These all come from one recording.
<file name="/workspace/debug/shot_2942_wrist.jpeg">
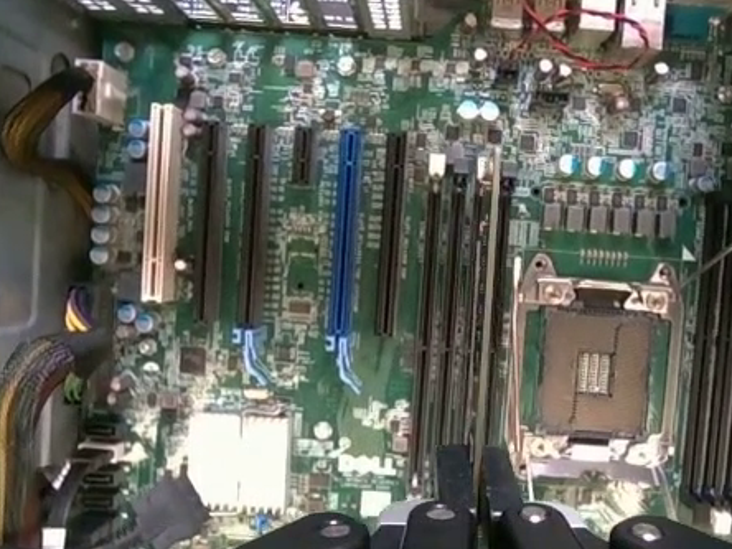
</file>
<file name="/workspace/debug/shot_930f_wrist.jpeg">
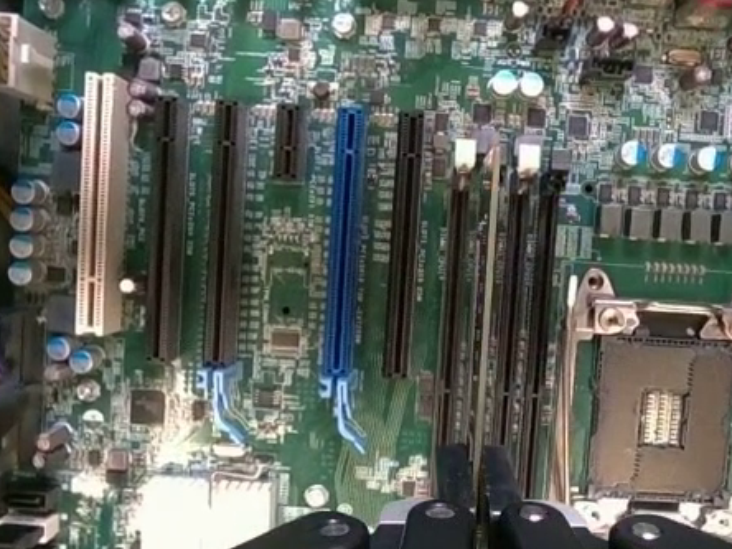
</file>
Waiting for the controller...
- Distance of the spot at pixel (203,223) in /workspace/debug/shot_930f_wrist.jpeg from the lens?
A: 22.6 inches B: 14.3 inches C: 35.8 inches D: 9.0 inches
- D: 9.0 inches
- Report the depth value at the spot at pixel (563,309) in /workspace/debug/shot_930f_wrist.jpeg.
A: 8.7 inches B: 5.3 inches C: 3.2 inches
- A: 8.7 inches
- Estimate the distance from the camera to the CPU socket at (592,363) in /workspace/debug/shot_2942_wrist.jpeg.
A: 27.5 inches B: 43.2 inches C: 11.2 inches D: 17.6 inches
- C: 11.2 inches
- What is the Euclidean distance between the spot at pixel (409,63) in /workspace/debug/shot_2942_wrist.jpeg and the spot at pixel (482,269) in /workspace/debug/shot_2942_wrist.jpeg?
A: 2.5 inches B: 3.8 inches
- B: 3.8 inches
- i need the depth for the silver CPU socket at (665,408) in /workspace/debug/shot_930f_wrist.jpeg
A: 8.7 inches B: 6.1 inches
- A: 8.7 inches
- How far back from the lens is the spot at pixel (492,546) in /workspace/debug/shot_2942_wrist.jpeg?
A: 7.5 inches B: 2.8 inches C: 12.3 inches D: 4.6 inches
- D: 4.6 inches
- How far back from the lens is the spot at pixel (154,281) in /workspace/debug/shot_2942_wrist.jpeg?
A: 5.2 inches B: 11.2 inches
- B: 11.2 inches
